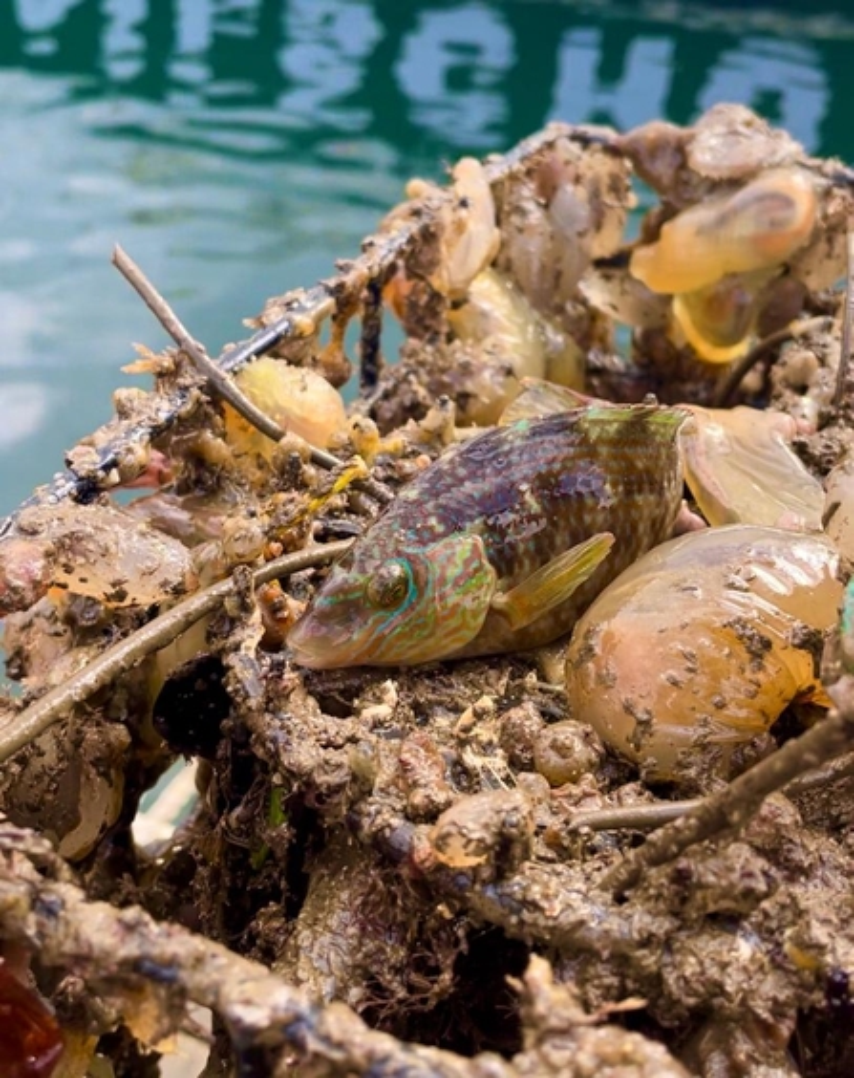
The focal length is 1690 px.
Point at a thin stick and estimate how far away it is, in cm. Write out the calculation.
Position in the image: (218, 373)
Edge pixels: (113, 264), (386, 503)
Size in pixels = √((386 − 113)² + (503 − 264)²) = 363 px
Physical size ≈ 7.5 cm
Depth = focal length × physical size / size in pixels = 1690 × 7.5 / 363 = 34.9 cm
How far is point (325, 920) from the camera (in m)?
0.27
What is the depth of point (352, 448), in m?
0.35
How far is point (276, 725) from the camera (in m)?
0.28
